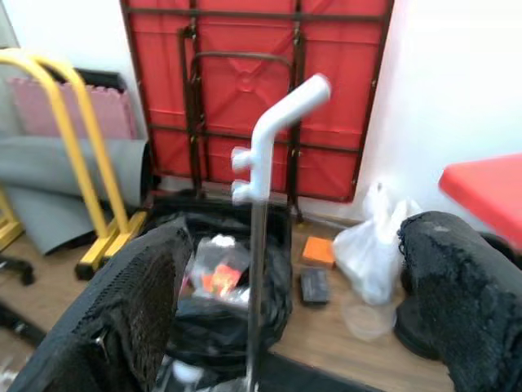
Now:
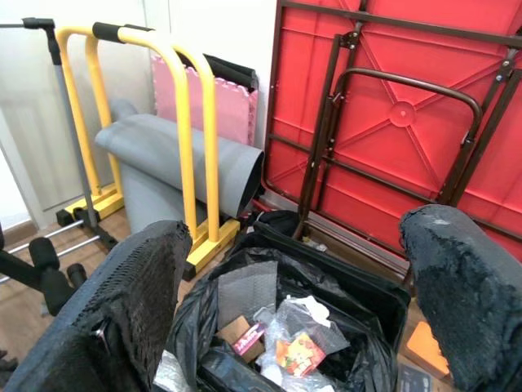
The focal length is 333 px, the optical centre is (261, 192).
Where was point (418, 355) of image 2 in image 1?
[312, 259]
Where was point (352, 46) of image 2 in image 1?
[194, 36]
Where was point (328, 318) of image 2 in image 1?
[235, 243]
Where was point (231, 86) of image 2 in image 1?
[101, 90]
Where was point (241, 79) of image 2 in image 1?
[109, 83]
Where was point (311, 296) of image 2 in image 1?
[218, 235]
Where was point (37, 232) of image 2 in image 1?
out of view
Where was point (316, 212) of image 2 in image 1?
[208, 181]
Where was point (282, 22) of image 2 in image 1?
[131, 26]
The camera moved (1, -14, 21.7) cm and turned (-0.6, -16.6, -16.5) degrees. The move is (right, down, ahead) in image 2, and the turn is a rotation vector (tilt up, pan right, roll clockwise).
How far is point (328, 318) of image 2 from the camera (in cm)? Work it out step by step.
Same point in image 1: (235, 243)
Lens distortion: small
Corrected for the turn = (235, 243) rotated by (0.6, 16.6, 16.5) degrees = (318, 245)
Disparity in y = 245 - 318 = -73 px
Pixels from centre = 245 - 192 = 53 px
Depth = (focal length * move down - pixels from centre * move ahead) / disparity = (333 * (-14) - 53 * 21.7) / (-73) = (-4662 - 1150.1) / (-73) = -5812.1 / (-73) = 79.6 cm
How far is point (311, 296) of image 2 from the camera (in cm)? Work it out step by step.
Same point in image 1: (218, 235)
Lens distortion: small
Corrected for the turn = (218, 235) rotated by (0.6, 16.6, 16.5) degrees = (304, 231)
Disparity in y = 231 - 296 = -65 px
Pixels from centre = 231 - 192 = 39 px
Depth = (focal length * move down - pixels from centre * move ahead) / disparity = (333 * (-14) - 39 * 21.7) / (-65) = (-4662 - 846.3) / (-65) = -5508.3 / (-65) = 84.7 cm
